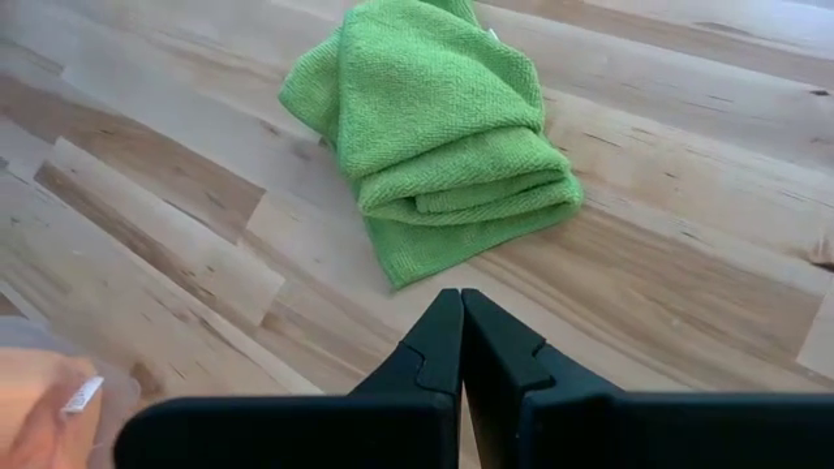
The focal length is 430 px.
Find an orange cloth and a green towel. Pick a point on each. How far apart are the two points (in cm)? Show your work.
Orange cloth: at (47, 435), depth ≈ 23.2 cm
Green towel: at (412, 89), depth ≈ 22.2 cm
Gap in the image plane ≈ 27.5 cm
Depth gap = 23.2 − 22.2 = 1.0 cm
Straight-line distance = √(gap in the image plane² + depth gap²) = √(27.5² + 1.0²) = 27.5 cm
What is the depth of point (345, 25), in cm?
23.5
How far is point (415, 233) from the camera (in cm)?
24.2
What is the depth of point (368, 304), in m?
0.254
